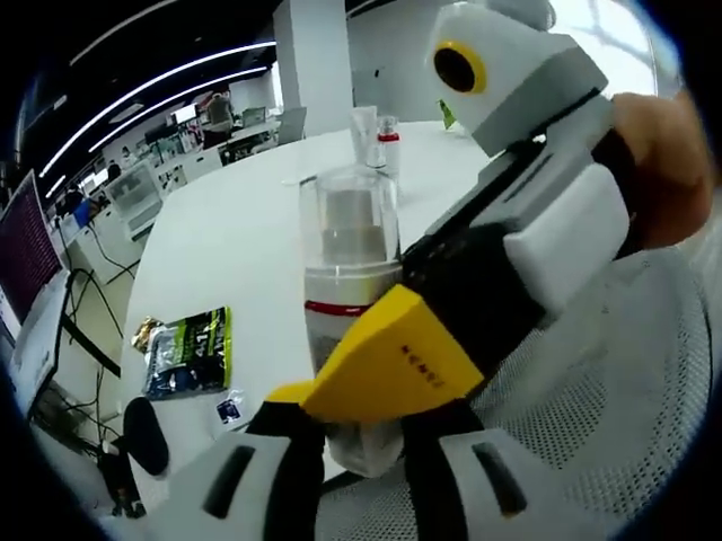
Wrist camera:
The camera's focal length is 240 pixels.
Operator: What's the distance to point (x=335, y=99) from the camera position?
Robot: About 239.0 cm.
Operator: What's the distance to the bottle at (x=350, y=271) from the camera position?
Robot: About 6.5 cm.
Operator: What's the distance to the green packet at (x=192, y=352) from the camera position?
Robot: About 22.4 cm.
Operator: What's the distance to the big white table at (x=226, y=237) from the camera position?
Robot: About 41.1 cm.
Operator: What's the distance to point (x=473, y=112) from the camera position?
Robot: About 8.3 cm.
